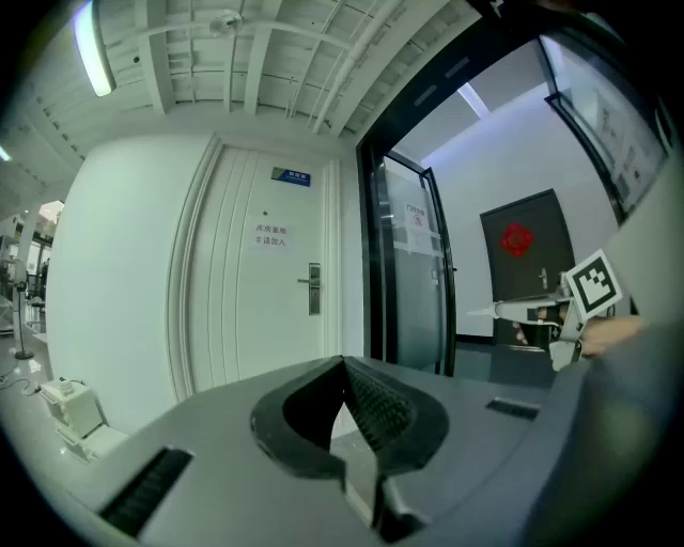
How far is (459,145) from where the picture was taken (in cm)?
296.9

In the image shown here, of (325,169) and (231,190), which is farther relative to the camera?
(325,169)

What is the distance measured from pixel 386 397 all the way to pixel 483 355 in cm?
375.9

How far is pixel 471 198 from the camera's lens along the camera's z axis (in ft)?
9.439

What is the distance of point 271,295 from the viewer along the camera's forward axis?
0.923m

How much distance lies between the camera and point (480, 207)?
8.953 ft

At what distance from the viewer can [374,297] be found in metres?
1.117

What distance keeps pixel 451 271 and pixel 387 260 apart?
80.5 centimetres

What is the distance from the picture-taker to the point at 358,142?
1.480 m

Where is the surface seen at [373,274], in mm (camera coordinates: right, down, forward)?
(216, -1, 1159)

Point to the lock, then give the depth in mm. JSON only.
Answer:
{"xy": [312, 290], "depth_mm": 1042}

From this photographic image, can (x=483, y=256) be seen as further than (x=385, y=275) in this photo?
Yes

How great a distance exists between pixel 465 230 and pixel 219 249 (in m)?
4.231

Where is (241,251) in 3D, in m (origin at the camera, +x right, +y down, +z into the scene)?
(-0.625, -0.138, 0.878)

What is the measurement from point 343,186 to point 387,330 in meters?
1.210

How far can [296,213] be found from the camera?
1.090 m

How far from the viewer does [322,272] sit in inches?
43.00

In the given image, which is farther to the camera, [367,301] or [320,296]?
[367,301]
